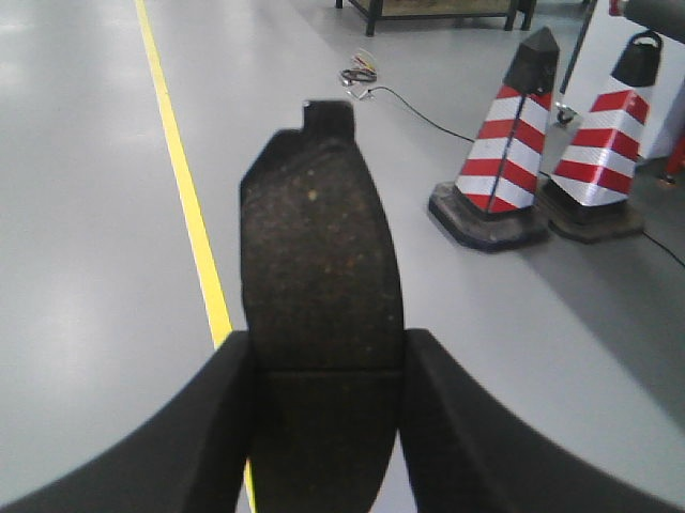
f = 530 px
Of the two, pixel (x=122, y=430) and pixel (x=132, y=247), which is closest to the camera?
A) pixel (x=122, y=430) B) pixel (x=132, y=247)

A) pixel (x=122, y=430)

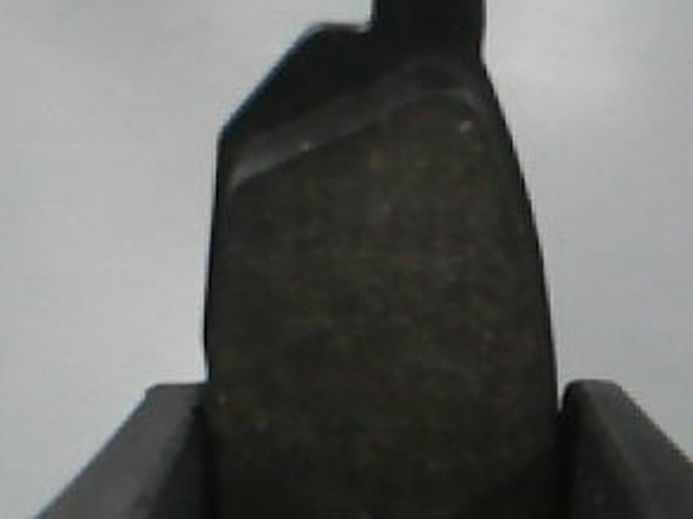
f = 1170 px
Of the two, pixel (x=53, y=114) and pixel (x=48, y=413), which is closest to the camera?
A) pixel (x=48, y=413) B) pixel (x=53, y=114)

A) pixel (x=48, y=413)

